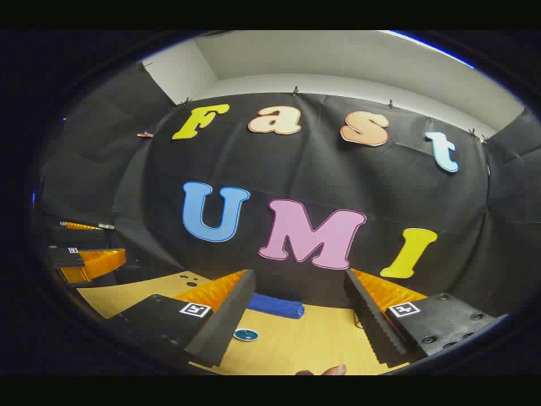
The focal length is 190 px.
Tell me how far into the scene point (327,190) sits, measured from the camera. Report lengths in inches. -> The depth is 29.3 in.
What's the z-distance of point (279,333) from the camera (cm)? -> It's roughly 54.1 cm from the lens.
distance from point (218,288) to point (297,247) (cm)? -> That's roughly 63.0 cm.
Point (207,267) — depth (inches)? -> It's about 32.4 in away.
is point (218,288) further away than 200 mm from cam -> no
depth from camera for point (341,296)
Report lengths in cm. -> Roughly 64.4 cm.
